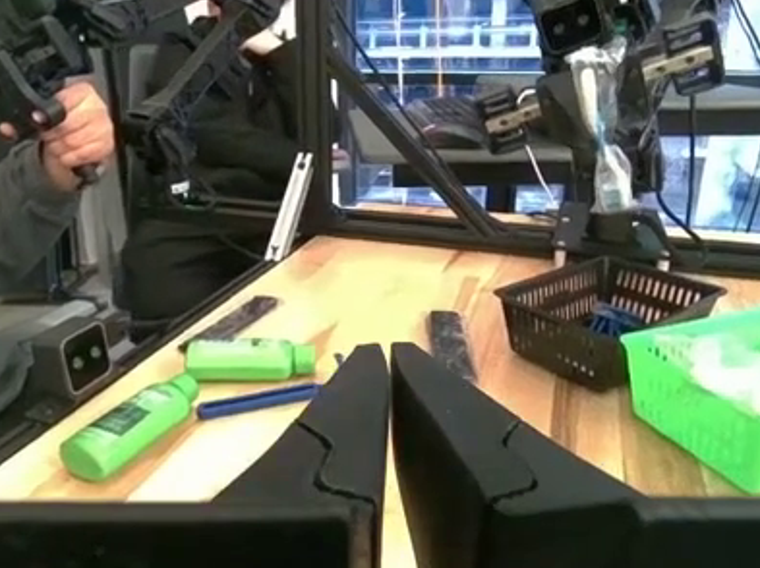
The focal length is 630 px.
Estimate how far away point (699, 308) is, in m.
0.49
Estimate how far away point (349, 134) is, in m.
0.85
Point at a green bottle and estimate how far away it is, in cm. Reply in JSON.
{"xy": [101, 449], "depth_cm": 36.3}
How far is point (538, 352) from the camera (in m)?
0.49
